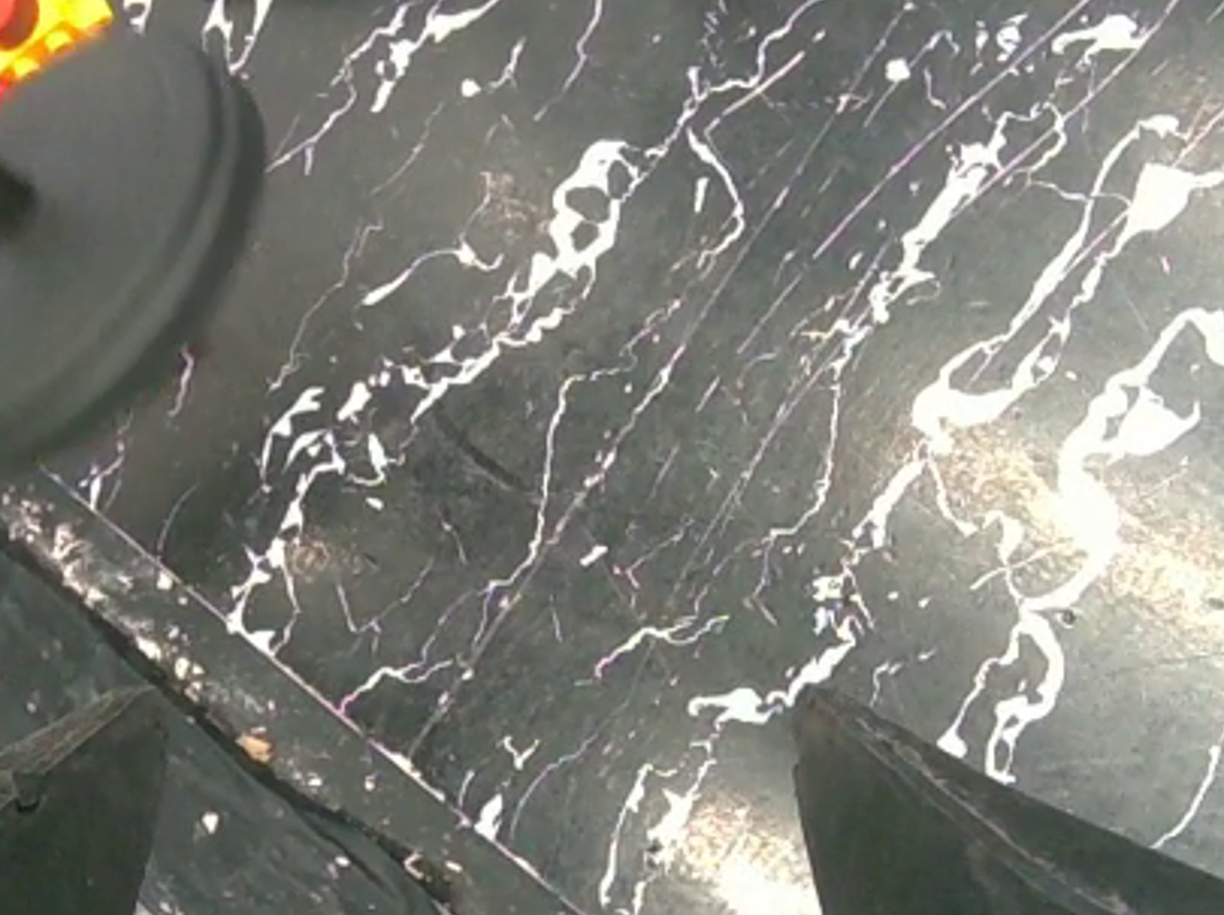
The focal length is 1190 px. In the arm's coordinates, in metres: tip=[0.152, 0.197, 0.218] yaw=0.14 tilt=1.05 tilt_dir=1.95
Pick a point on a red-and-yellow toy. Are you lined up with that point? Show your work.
Red-and-yellow toy: at (19, 19)
Where the gripper would land, going straight down: (765, 722)
Gap right in the picture: about -0.232 m
Gap up in the picture: about 0.237 m
Picture right, in the arm's axes = (cos(yaw), sin(yaw)) = (cos(0.14), sin(0.14)) = (0.990, 0.140)
Picture up, in the arm's axes = (-sin(yaw), cos(yaw)) = (-0.140, 0.990)
Move = gap right * picture right + gap up * picture up = -0.232 * (0.990, 0.140) + 0.237 * (-0.140, 0.990) = (-0.263, 0.202) m
Goal = tip + move = (0.152, 0.197) + (-0.263, 0.202) = (-0.111, 0.399) m
Length of the move = sqrt((-0.263)^2 + 0.202^2) = 0.332 m
Lined up (within 0.02 m)? 0.332 >= 0.02, so no
